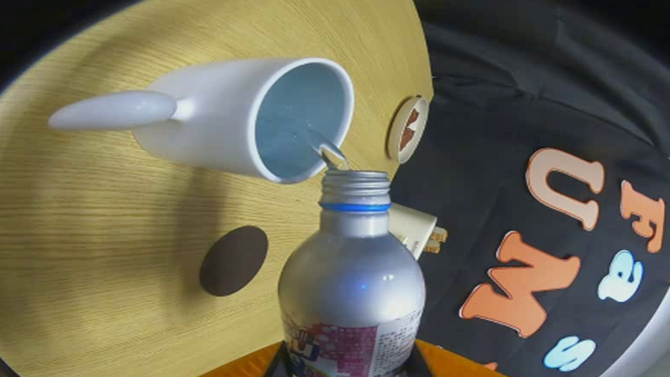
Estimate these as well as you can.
From the lens, the white cup at 239,120 is about 11 cm away.
Between the surface at 478,88 and the surface at 546,157, the more distant from the lens is the surface at 478,88.
The white cup at 239,120 and the surface at 478,88 are 105 cm apart.
